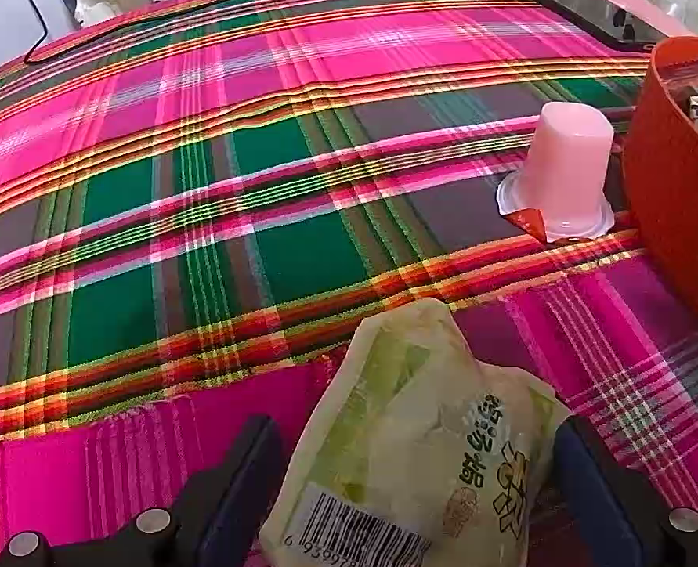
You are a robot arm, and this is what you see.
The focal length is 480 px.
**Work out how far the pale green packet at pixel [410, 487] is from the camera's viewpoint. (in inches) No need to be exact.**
3 inches

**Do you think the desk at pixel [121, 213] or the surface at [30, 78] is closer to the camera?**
the desk at pixel [121, 213]

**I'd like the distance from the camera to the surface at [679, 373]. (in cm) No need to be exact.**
13 centimetres

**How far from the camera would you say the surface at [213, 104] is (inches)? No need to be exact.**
10 inches

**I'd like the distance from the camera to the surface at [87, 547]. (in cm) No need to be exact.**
7 centimetres

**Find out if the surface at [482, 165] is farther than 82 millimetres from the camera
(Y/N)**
Y

